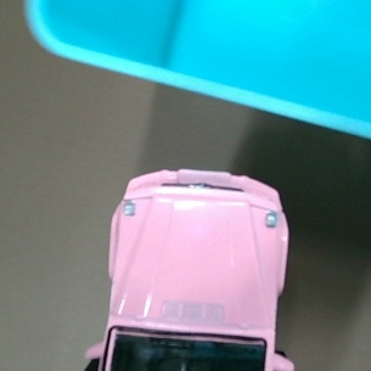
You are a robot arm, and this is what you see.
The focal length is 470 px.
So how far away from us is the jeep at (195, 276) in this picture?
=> 120 millimeters
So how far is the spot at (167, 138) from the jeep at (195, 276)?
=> 119 millimeters
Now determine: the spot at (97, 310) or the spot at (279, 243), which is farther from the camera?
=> The spot at (97, 310)
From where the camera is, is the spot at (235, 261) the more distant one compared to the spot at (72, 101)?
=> No
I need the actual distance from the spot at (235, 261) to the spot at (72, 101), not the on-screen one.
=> 150 millimeters
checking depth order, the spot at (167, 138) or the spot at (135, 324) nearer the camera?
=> The spot at (135, 324)
